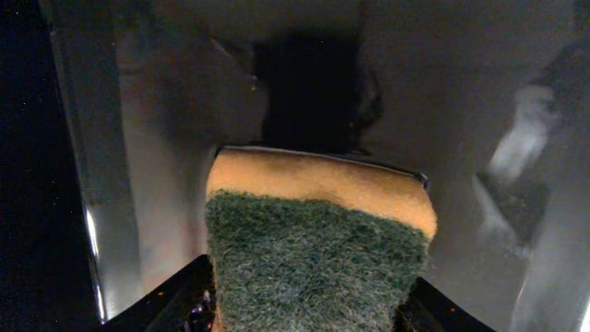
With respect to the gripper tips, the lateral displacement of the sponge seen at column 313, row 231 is 5mm to the right.
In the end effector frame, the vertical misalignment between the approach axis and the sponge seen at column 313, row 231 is 29mm up.
